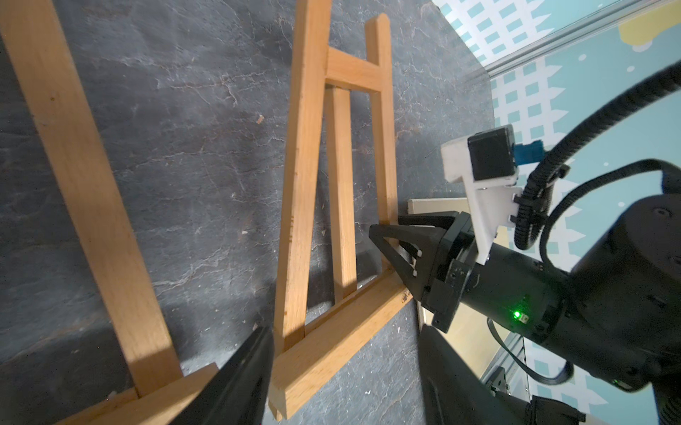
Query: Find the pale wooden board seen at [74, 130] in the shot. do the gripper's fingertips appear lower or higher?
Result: lower
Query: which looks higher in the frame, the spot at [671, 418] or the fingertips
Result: the fingertips
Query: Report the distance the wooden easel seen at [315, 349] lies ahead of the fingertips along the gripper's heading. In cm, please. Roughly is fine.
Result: 4
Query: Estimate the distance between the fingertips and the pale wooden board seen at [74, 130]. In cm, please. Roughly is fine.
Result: 15
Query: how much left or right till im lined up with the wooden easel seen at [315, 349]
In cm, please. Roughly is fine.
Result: left: 2
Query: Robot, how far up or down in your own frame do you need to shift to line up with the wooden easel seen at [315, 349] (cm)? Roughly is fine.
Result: down: 7
